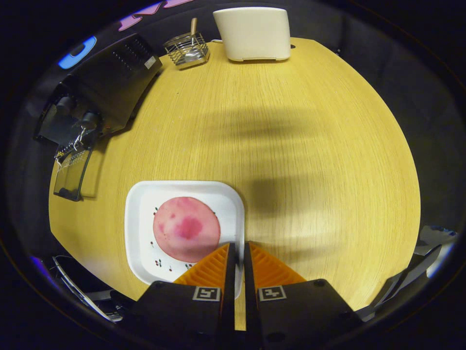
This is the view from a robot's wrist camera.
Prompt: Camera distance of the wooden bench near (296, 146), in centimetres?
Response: 16.6 cm from the camera.

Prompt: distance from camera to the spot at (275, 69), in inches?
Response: Approximately 8.3 in.

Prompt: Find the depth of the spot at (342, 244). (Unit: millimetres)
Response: Estimated at 123 mm.

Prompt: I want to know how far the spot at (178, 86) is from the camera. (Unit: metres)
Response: It's roughly 0.248 m from the lens.

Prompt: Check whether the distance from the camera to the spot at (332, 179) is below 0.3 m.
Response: Yes

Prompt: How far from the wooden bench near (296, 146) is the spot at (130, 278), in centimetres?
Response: About 33.2 cm, straight-line.

